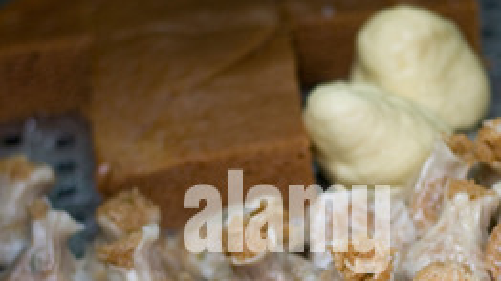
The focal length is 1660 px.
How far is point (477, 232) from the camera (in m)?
0.615
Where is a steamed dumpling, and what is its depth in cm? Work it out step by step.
Position in the image: (368, 134)
Opposite edges: (304, 115), (429, 151)
Apparent size = √((429 − 304)² + (151 − 115)²) = 130 px
Physical size ≈ 5.3 cm
Depth = focal length × physical size / apparent size = 1660 × 5.3 / 130 = 67.7 cm
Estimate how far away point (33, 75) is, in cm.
78.1
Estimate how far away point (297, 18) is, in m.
0.775
